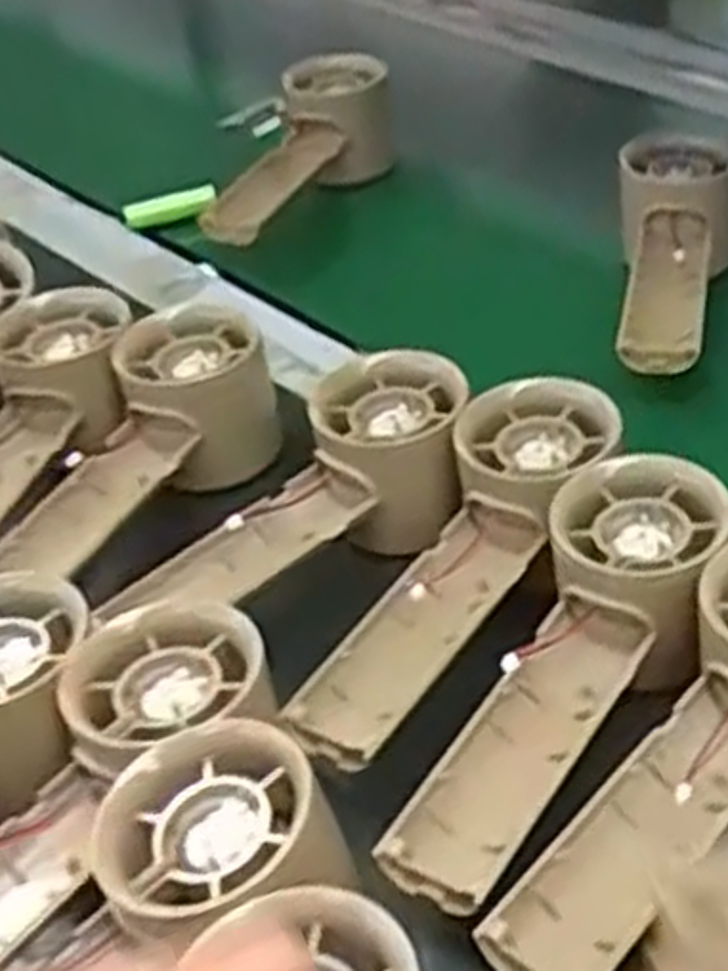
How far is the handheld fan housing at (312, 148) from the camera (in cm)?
69.6
